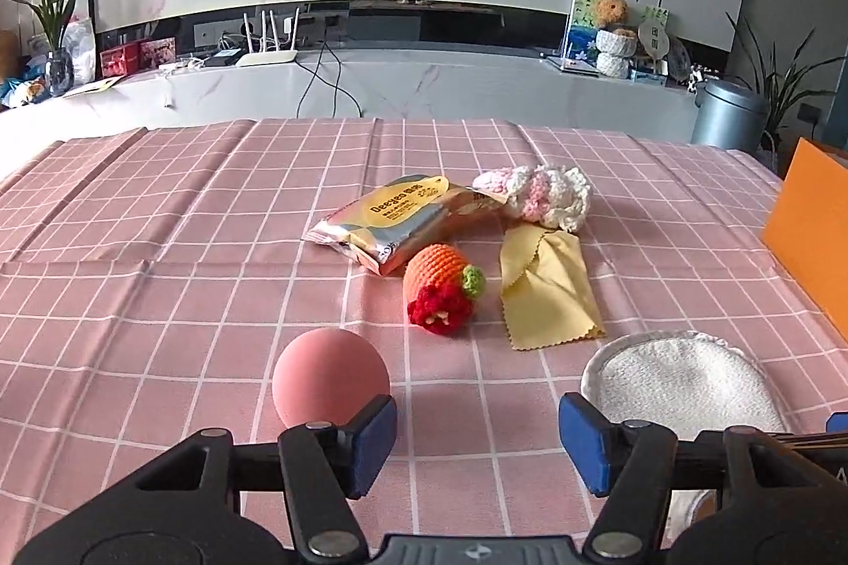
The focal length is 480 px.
(1) To reach the yellow cloth near column 545, row 286, does the pink ball need to go left or right, judging by the image?
Solution: right
(2) Is the red flower wider than 20 mm in width?
Solution: yep
(3) What depth direction, closer to the camera or farther from it, takes the red flower to the grey bin near column 728, row 113?
Solution: farther
(4) To end up at the pink ball, does the yellow cloth near column 545, row 286 have to move farther from the camera or closer to it?
Solution: closer
